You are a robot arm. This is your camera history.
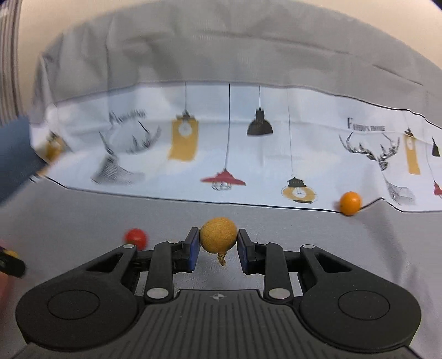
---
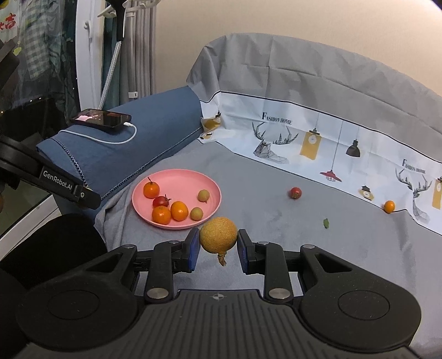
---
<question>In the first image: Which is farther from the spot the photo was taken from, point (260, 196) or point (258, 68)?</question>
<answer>point (258, 68)</answer>
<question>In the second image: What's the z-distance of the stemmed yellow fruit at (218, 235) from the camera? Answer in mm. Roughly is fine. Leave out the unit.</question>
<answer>131</answer>
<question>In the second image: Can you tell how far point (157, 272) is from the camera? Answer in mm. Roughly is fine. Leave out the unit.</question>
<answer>69</answer>
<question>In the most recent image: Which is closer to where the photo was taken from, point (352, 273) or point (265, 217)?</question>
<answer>point (352, 273)</answer>
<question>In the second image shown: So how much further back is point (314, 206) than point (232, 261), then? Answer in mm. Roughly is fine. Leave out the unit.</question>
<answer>142</answer>
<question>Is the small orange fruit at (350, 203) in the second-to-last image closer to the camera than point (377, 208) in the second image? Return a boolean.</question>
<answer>true</answer>
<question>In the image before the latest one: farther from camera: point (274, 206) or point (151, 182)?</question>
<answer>point (151, 182)</answer>
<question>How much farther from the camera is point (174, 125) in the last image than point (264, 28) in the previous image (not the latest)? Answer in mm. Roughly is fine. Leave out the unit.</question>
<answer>210</answer>
